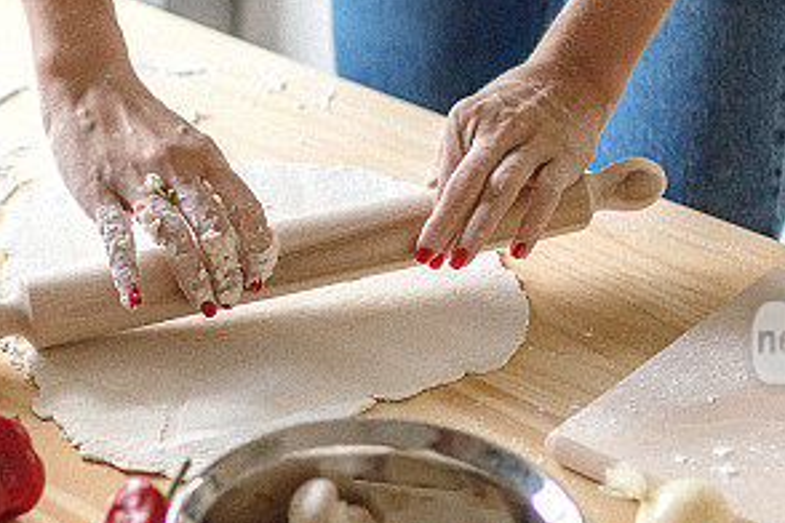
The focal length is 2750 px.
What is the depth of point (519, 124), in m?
1.574
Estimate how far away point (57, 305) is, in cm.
152.5
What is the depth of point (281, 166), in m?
1.728
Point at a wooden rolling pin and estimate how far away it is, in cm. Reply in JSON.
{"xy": [292, 270], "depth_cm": 155.8}
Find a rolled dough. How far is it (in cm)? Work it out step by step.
Position in the image: (257, 340)
Edge pixels: (33, 356), (524, 313)
Size in the image = sqrt((524 - 33)**2 + (356 - 313)**2) = 493 px
True size ~ 28.0 cm
Depth = focal length * true size / size in the image = 2750 * 28.0 / 493 = 156.2 cm
